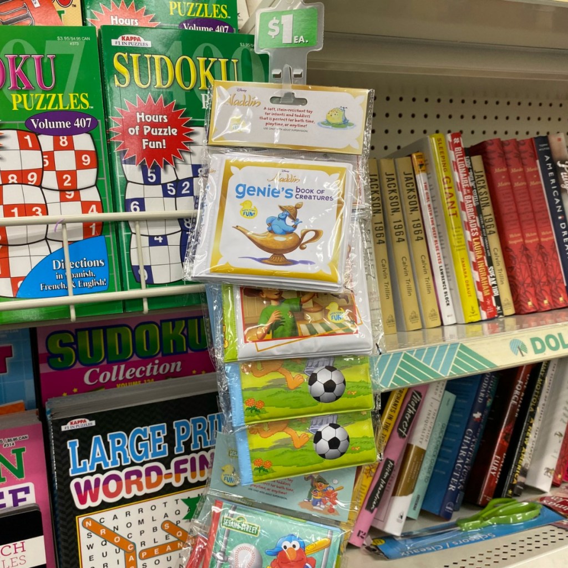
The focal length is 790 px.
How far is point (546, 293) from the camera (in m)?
1.01
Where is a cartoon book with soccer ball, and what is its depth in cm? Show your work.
Pixel: (298, 388)
Endpoints: (229, 394), (370, 381)
Size in the image = √((370 - 229)² + (394 - 381)²) = 142 px
True size ≈ 13.5 cm
Distance = focal length × true size / size in the image = 790 × 13.5 / 142 = 75.1 cm
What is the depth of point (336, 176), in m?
0.75
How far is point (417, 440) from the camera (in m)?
0.96
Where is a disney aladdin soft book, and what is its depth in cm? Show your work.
Pixel: (275, 222)
Endpoints: (201, 228), (350, 217)
Size in the image = √((350 - 201)² + (228 - 217)²) = 149 px
True size ≈ 14.0 cm
Distance = focal length × true size / size in the image = 790 × 14.0 / 149 = 74.2 cm
